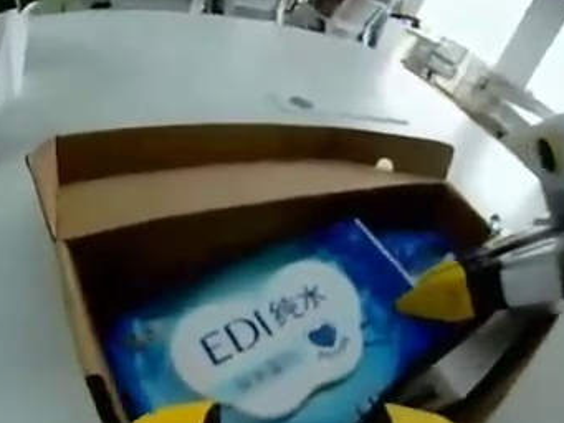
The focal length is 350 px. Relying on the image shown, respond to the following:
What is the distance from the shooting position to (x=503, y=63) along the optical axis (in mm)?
3755

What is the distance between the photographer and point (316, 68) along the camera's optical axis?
0.718 m

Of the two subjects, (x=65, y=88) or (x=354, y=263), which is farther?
(x=65, y=88)

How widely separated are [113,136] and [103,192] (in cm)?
7.5

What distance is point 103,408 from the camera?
0.307 ft

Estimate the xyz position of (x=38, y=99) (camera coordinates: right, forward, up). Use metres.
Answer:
(-0.312, 0.351, 0.150)

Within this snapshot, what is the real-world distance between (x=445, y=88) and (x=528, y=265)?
4.946 metres

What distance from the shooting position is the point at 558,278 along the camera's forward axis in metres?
0.130

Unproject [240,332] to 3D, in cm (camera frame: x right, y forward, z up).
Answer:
(-2.2, 17.1, -6.2)

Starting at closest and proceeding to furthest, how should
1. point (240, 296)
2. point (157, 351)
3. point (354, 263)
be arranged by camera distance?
1. point (157, 351)
2. point (240, 296)
3. point (354, 263)

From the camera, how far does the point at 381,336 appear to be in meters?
0.188

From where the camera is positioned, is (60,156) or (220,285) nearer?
(220,285)

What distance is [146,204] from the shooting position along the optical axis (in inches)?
6.94

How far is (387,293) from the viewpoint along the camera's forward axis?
0.206 m

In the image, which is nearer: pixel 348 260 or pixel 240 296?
pixel 240 296

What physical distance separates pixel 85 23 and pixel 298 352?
80.4 cm

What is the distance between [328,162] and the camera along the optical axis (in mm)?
370

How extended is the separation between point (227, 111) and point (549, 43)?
500.3cm

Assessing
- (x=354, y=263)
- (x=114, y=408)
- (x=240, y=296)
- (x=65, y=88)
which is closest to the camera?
(x=114, y=408)

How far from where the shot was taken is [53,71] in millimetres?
414

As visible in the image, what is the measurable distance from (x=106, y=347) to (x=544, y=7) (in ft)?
17.951

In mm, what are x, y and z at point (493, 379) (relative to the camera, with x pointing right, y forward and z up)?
(134, 172, -104)

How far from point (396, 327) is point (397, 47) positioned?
462.6 centimetres
